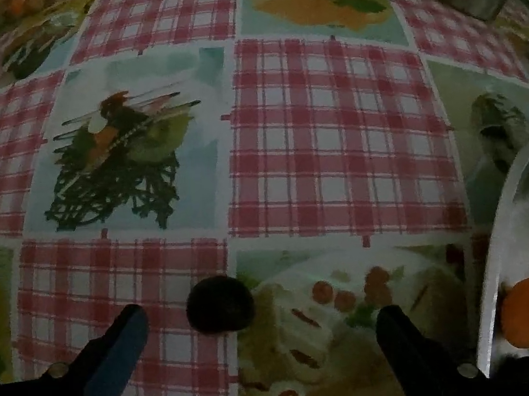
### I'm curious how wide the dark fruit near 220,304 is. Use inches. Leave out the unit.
1.0

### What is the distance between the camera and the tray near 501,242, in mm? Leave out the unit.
96

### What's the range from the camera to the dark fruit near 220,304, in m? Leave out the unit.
0.107

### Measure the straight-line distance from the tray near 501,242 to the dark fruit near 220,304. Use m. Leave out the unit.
0.118

